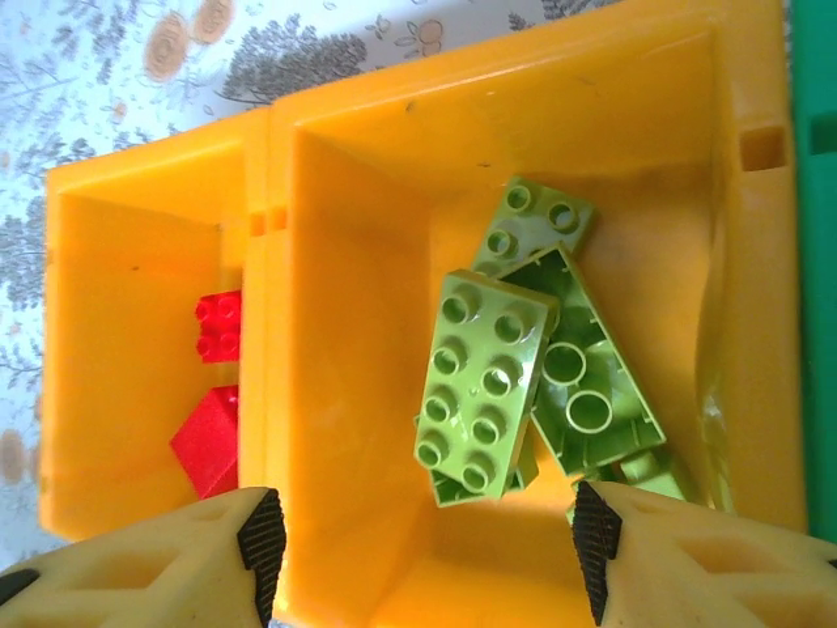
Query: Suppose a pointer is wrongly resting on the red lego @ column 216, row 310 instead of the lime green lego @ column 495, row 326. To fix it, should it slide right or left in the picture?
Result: Right
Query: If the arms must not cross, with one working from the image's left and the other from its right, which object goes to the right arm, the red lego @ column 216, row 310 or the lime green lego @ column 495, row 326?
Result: The lime green lego
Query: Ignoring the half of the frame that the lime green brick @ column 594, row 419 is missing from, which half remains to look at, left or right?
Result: Right
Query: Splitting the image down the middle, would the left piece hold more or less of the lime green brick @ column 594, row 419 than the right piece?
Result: Less
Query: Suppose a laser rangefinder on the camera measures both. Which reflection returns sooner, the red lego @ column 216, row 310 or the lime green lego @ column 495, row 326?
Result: The lime green lego
